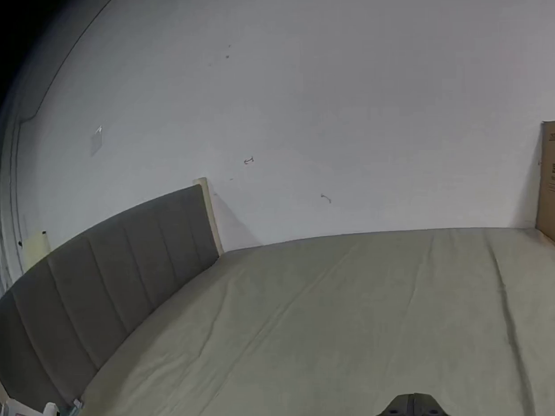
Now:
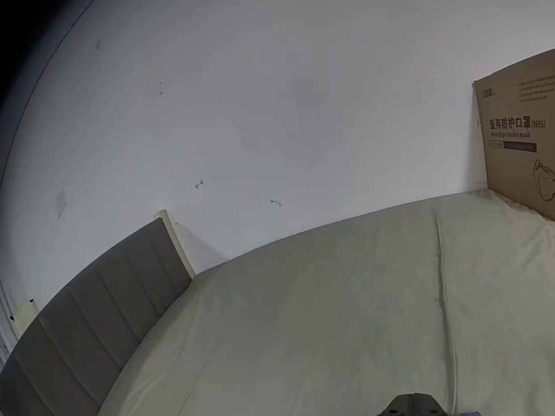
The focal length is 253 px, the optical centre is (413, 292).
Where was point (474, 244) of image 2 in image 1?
[533, 287]
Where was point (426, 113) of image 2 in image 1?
[493, 143]
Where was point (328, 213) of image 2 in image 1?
[377, 221]
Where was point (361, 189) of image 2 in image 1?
[416, 204]
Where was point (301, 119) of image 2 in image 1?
[370, 120]
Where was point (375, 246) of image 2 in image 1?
[432, 268]
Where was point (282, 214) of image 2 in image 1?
[330, 211]
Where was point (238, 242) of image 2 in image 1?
[277, 229]
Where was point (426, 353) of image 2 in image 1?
[503, 393]
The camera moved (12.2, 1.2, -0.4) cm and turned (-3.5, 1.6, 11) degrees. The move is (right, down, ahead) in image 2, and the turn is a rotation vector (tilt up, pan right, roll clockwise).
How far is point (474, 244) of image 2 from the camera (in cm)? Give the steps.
In image 1: (533, 287)
Lens distortion: too large to triangulate
Depth by eye ≈ 58.2 cm
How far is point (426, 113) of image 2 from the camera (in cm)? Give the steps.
In image 1: (493, 143)
Lens distortion: too large to triangulate
Depth by eye ≈ 85.4 cm
